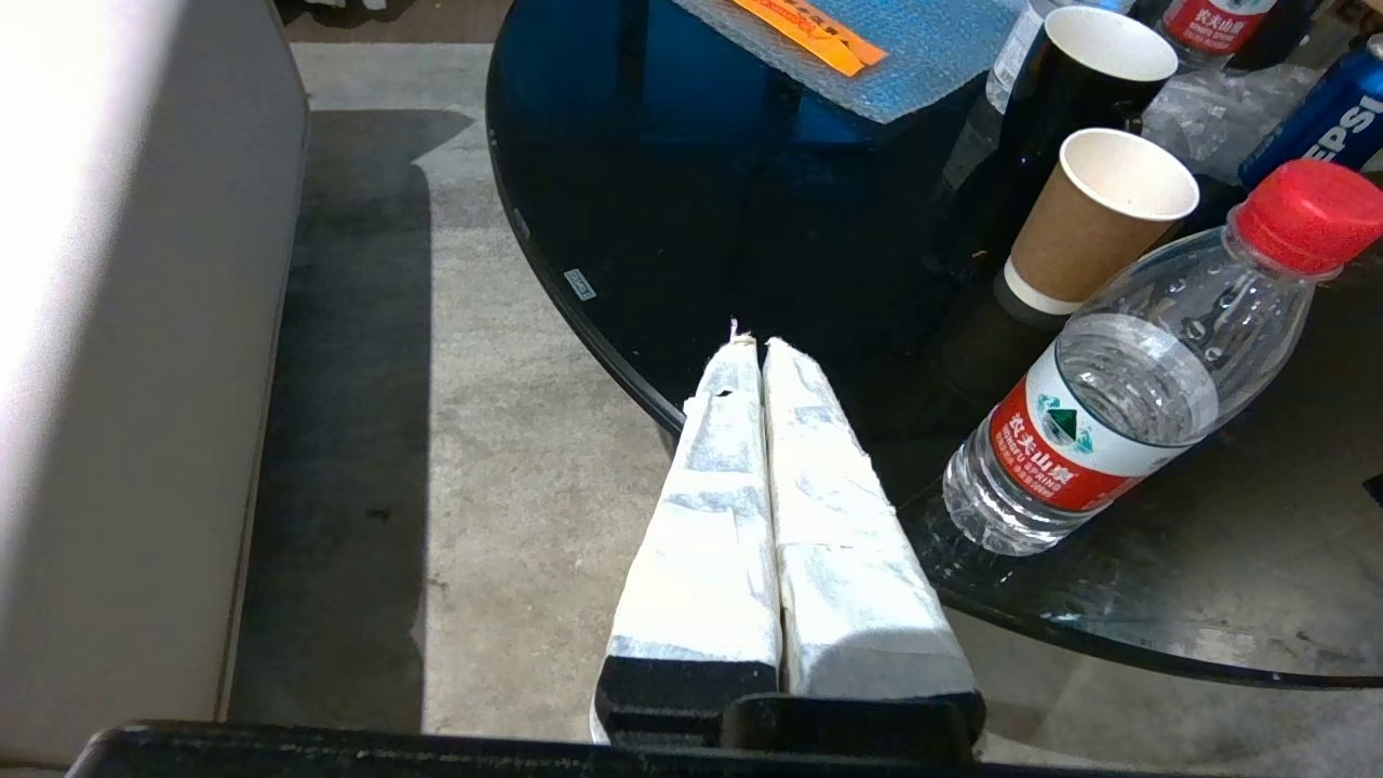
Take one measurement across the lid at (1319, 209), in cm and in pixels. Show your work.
Real size ≈ 3.3 cm
Edges: (1284, 264), (1346, 168)
Size in the image = √((1346 − 1284)² + (264 − 168)²) = 114 px
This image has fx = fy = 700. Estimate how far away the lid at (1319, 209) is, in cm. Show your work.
Depth = focal length × real size / size in the image = 700 × 3.3 / 114 = 20.3 cm
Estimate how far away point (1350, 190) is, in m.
0.199
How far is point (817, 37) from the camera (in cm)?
60.8
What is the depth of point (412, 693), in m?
0.691
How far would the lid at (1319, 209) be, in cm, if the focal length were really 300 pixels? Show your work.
Depth = focal length × real size / size in the image = 300 × 3.3 / 114 = 8.7 cm
